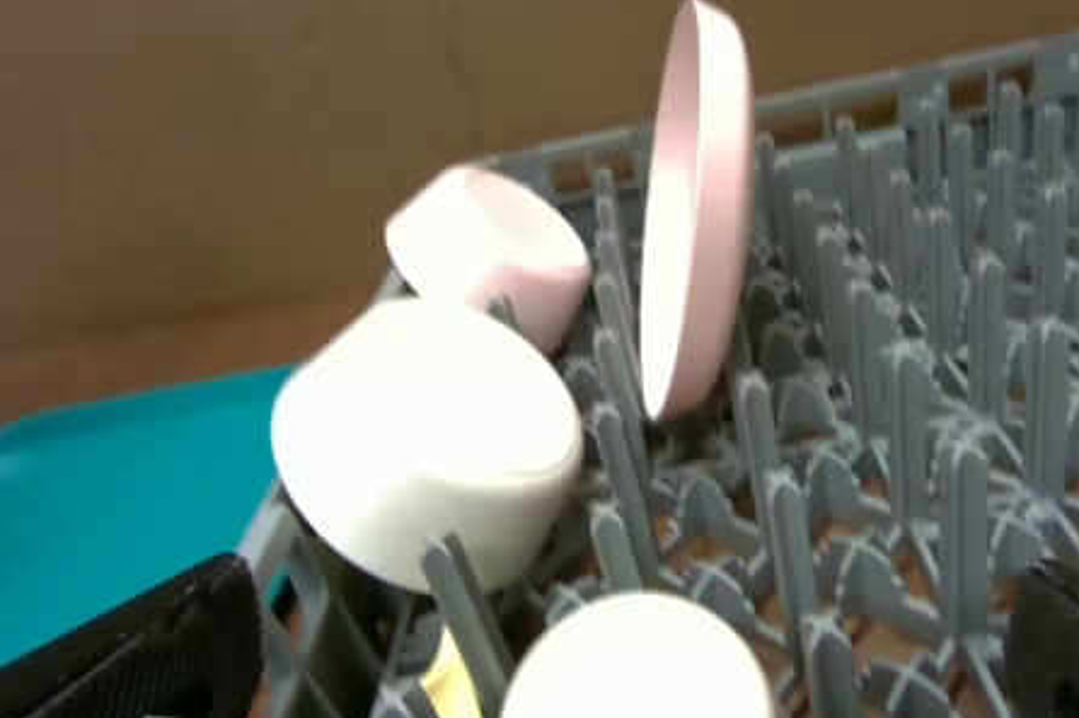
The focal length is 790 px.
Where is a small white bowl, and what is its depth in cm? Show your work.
Position in the image: (427, 414)
Endpoints: (293, 372), (557, 511)
Apparent size = √((557 − 293)² + (511 − 372)²) = 298 px
Actual size ≈ 10.8 cm
Depth = focal length × actual size ÷ apparent size = 790 × 10.8 ÷ 298 = 28.6 cm
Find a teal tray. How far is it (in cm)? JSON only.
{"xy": [110, 491], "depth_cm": 46.8}
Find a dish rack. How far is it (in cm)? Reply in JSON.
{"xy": [1060, 363], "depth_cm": 27.2}
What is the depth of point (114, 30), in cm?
56.4
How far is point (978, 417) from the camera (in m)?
0.34
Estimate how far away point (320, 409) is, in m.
0.26
